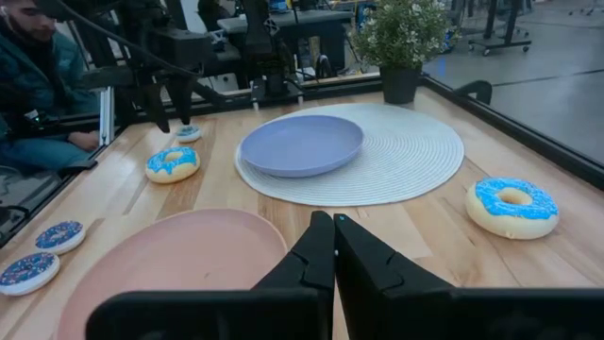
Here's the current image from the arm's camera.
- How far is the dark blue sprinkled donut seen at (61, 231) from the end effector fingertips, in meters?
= 0.400
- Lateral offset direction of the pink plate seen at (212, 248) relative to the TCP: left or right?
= left
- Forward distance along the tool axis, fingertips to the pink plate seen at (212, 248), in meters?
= 0.181
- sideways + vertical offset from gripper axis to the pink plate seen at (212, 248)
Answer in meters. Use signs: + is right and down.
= -0.107, 0.135
